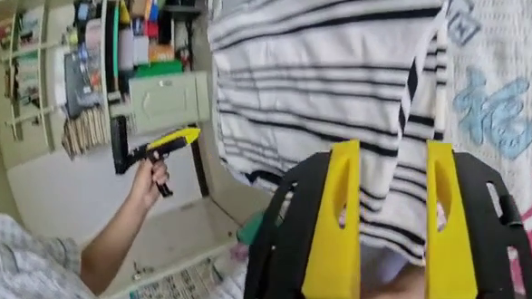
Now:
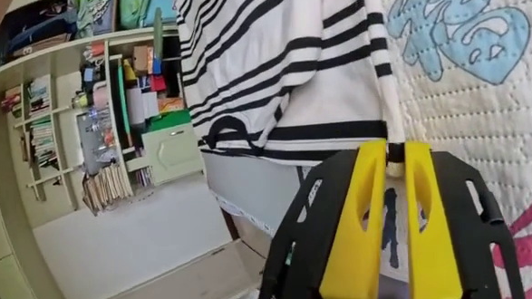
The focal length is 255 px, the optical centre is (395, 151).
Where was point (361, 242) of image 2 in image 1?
moved
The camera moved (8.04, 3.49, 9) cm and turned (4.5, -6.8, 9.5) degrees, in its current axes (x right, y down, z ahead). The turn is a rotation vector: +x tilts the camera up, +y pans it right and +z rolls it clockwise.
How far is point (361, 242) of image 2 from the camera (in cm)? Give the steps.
Match in image 1: it moved, so can't triangulate
Depth ≈ 7.3 cm
